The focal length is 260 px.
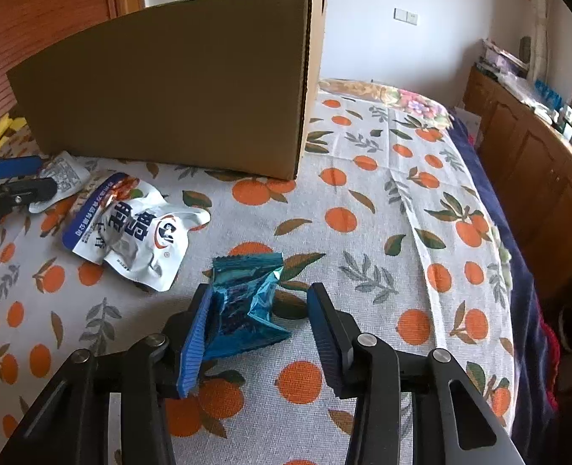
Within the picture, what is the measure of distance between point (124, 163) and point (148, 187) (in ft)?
0.227

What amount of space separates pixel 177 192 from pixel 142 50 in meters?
0.101

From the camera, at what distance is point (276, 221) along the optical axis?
0.517 feet

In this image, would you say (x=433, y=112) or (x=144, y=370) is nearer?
(x=144, y=370)

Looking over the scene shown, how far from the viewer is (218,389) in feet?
0.318

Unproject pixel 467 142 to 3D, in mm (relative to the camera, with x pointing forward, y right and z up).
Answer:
(810, 740, 345)

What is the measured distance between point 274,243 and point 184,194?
74 millimetres

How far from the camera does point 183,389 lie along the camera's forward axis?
2.34 inches

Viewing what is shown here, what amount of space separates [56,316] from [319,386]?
0.150 m

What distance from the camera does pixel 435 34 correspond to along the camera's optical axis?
1.180 meters

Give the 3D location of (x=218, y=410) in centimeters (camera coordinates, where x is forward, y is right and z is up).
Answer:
(9.1, -2.7, -7.8)

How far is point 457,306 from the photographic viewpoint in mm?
127

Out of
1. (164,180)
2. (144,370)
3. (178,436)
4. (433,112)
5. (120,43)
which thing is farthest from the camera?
(433,112)

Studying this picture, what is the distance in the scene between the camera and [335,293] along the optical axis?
0.131 metres

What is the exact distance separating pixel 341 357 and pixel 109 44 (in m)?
0.203

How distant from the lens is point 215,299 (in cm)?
10.2

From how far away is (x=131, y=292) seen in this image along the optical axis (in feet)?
0.395

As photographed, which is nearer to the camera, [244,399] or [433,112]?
[244,399]

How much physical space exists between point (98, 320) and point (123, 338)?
0.020 meters

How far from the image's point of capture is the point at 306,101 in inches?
5.28

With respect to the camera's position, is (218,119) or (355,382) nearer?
(355,382)

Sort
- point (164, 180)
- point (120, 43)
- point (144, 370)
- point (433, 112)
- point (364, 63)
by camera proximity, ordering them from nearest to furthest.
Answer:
point (144, 370), point (120, 43), point (164, 180), point (433, 112), point (364, 63)

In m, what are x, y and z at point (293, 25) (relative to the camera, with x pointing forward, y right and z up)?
(0.096, 0.006, 0.099)
